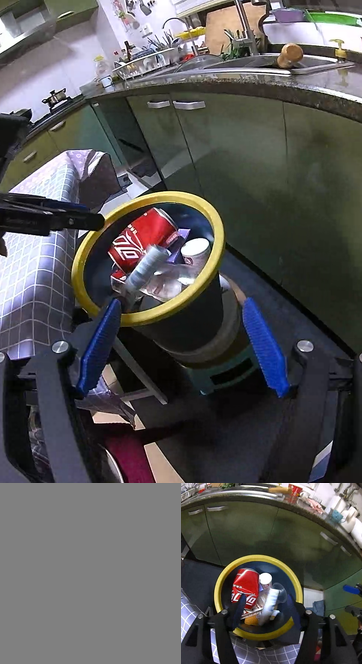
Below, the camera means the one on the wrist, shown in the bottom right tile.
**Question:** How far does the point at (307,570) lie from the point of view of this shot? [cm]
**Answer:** roughly 67.8 centimeters

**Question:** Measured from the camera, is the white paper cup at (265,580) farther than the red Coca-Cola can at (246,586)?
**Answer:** yes

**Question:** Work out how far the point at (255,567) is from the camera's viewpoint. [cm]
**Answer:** roughly 27.3 centimeters

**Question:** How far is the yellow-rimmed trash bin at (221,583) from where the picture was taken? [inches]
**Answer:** roughly 7.4 inches

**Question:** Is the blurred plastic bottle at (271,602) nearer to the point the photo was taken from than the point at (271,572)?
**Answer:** yes

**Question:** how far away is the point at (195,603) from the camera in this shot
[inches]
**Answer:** roughly 23.9 inches

